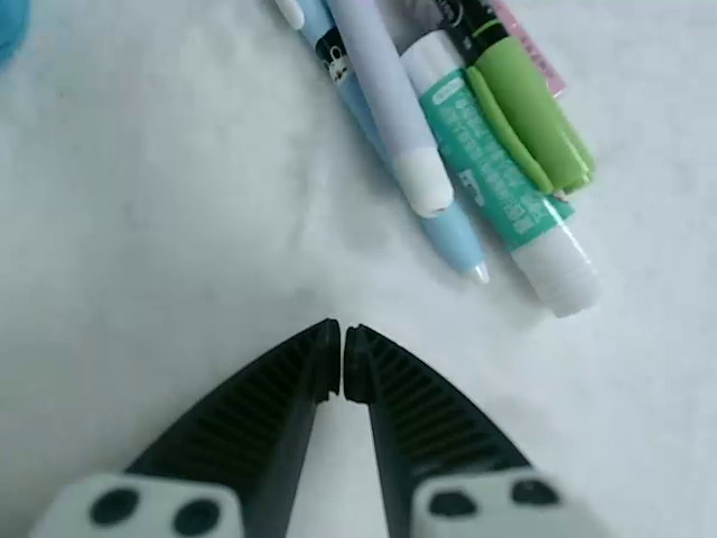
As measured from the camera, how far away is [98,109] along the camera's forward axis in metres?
0.148

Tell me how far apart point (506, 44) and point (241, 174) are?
0.272 ft

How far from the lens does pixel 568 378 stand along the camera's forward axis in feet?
0.480

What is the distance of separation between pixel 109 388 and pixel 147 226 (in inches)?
1.80

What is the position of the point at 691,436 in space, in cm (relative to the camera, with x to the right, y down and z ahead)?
(9.2, 4.8, 14.5)

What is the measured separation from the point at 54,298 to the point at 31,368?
0.063 feet

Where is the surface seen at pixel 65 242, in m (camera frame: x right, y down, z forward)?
(-0.085, -0.007, 0.143)

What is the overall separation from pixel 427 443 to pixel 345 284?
6.4 centimetres

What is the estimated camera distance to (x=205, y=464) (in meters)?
0.086

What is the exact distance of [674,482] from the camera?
0.142 metres

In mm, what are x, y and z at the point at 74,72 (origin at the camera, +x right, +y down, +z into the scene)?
(-87, -58, 149)

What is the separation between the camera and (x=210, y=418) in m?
0.097

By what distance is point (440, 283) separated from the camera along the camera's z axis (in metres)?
0.148

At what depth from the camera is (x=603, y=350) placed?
0.146m

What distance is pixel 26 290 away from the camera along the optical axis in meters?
0.139

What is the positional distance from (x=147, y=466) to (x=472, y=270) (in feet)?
0.314

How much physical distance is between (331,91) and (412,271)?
6.1cm

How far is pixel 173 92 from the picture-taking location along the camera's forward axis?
15.1 centimetres
